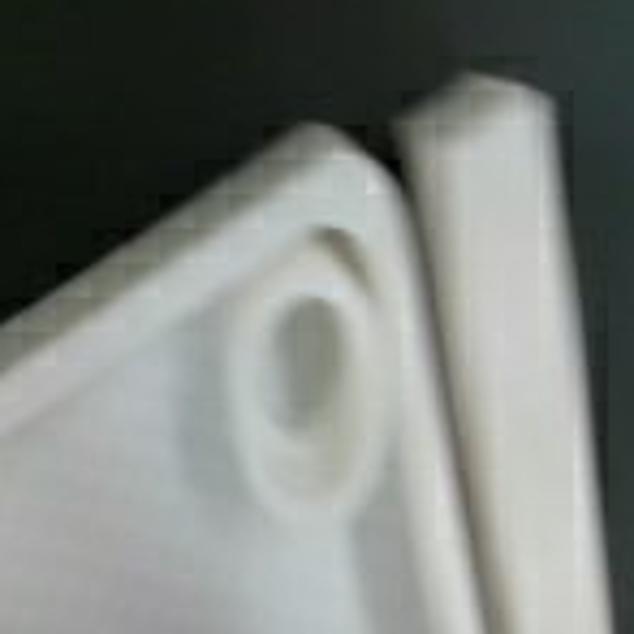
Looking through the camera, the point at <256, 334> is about 15 cm away.
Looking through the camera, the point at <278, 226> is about 15 cm away.
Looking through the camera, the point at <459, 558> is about 17 cm away.
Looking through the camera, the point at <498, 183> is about 15 cm away.
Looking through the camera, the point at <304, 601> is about 18 cm away.
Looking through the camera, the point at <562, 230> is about 18 cm away.
